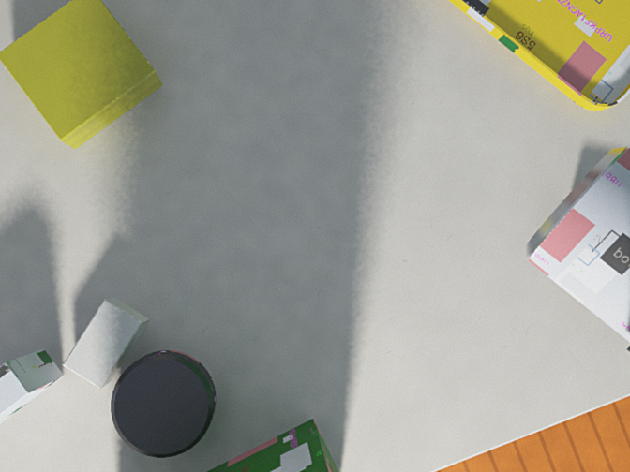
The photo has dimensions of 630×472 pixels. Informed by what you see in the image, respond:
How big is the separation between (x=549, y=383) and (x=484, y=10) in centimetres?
33.9

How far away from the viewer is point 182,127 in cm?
59.1

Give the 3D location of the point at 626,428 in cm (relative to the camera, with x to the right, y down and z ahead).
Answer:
(57.9, 35.8, 127.2)

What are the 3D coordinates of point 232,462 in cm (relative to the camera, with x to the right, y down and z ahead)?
(-7.1, 19.3, 56.7)

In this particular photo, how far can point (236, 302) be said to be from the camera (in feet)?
1.923

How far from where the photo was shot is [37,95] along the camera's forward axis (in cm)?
54.1

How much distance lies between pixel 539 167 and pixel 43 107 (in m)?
0.433

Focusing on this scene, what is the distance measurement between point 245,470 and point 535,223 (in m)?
0.330

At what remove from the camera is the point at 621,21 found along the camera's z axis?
2.034 feet

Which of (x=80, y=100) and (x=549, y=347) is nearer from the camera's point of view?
(x=80, y=100)

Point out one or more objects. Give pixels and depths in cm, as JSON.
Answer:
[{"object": "can", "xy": [163, 404], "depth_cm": 54.3}, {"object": "box", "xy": [80, 70], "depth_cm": 54.5}, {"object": "block", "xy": [106, 342], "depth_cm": 54.1}]

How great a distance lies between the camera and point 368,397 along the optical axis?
59.0 cm

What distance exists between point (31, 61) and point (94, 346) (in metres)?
0.242

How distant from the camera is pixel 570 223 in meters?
0.284

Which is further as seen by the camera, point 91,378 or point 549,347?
point 549,347

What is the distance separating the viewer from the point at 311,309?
23.24 inches

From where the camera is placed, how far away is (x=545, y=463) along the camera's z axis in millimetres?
1259
